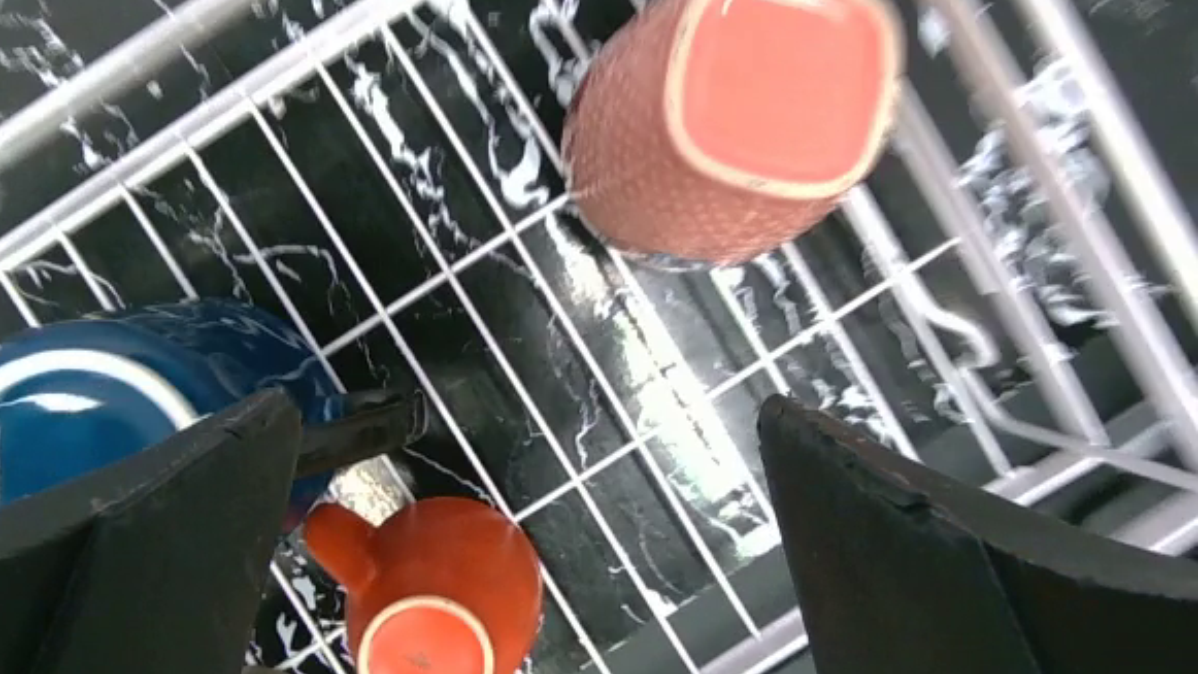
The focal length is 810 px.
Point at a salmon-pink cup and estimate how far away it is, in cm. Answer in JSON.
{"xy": [444, 582], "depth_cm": 22.9}
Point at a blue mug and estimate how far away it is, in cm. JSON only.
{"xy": [73, 396], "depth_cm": 19.0}
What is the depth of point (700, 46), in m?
0.169
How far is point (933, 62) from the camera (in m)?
0.317
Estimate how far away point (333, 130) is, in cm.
31.6
